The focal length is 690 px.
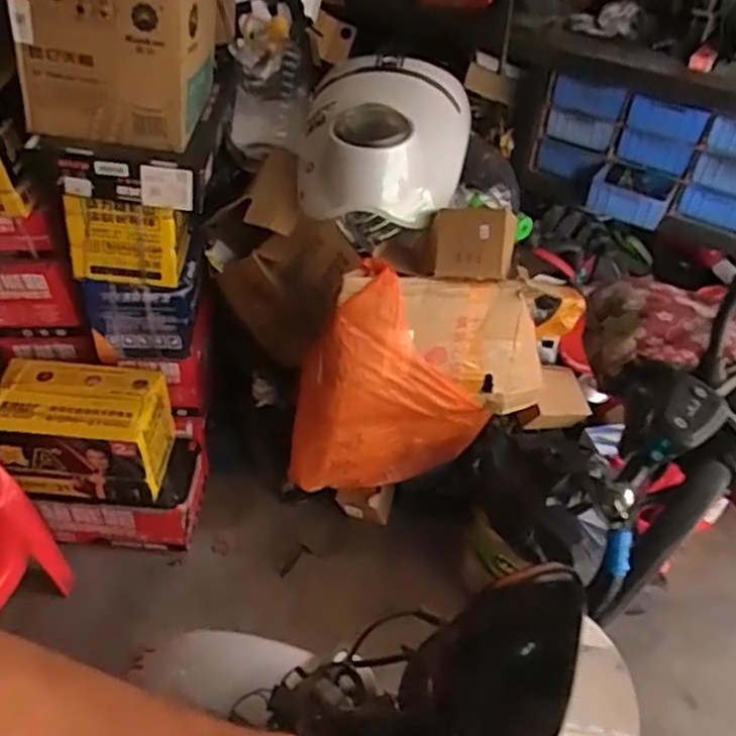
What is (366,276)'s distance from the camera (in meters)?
1.234

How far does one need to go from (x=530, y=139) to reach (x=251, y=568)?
1529 millimetres

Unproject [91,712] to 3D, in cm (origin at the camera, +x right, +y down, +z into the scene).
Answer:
(-11.8, 14.7, 29.4)

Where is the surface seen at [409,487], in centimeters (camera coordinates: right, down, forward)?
(9.9, 28.4, 165.0)

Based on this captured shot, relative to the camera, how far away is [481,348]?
1.380m

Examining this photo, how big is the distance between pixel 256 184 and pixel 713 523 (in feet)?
4.554

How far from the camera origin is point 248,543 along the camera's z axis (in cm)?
166.8

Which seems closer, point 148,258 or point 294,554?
point 148,258

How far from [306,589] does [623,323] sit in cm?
125.3

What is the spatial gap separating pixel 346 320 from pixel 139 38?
1.824 feet

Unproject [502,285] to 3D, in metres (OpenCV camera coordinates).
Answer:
(0.257, -0.158, 1.324)

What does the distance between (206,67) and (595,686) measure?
1.206 metres

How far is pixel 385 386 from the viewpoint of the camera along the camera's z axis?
1342 millimetres

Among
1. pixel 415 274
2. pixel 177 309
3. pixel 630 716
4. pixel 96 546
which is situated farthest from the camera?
pixel 96 546

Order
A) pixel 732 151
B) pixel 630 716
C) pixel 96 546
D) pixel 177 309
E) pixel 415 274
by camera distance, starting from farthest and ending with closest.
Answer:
pixel 732 151, pixel 96 546, pixel 177 309, pixel 415 274, pixel 630 716

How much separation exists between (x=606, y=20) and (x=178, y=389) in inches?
62.89

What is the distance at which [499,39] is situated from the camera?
2.028 metres

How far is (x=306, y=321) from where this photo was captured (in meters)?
1.445

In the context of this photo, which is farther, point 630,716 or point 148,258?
point 148,258

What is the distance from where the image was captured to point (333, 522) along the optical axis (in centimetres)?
169.9

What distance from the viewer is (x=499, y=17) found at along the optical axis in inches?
77.11

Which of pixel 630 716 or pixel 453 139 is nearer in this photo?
pixel 630 716

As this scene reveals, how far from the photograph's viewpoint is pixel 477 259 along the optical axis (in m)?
1.244
